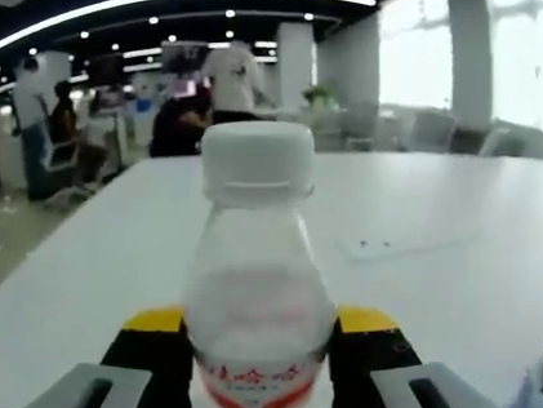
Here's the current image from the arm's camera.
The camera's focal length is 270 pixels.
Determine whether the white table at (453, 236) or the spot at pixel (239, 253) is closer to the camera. spot at pixel (239, 253)
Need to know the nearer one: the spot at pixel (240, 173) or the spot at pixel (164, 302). spot at pixel (240, 173)
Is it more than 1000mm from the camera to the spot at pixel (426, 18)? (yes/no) yes
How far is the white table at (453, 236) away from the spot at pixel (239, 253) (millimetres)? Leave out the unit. 400
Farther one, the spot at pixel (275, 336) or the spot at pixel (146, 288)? spot at pixel (146, 288)
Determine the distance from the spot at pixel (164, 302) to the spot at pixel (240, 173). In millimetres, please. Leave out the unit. 219
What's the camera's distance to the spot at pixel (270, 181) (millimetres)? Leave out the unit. 72
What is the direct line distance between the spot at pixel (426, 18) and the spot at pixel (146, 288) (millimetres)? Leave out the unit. 3999
